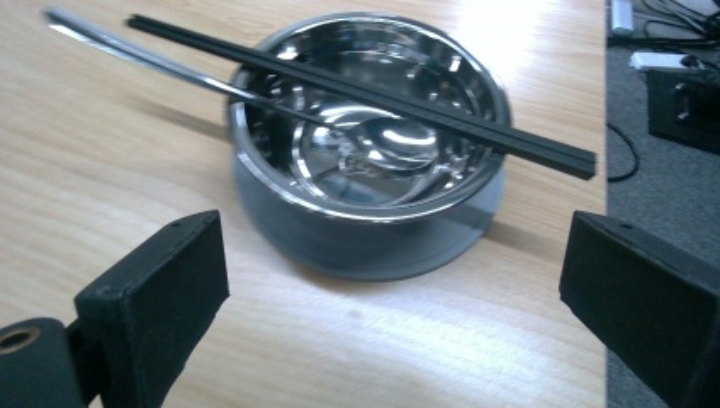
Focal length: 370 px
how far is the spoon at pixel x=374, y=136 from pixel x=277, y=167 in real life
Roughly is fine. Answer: Best guess: 0.06 meters.
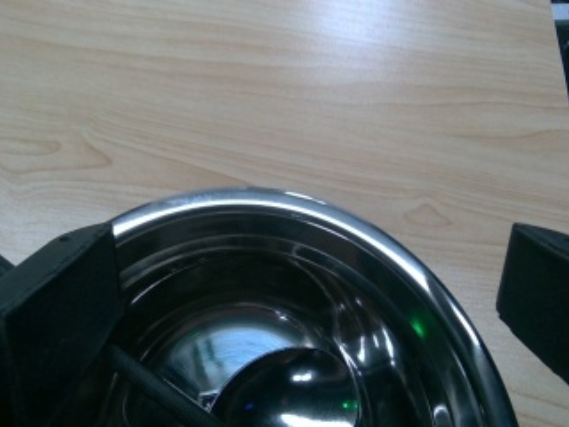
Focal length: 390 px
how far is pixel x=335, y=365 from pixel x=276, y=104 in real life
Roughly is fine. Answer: Best guess: 0.13 meters.
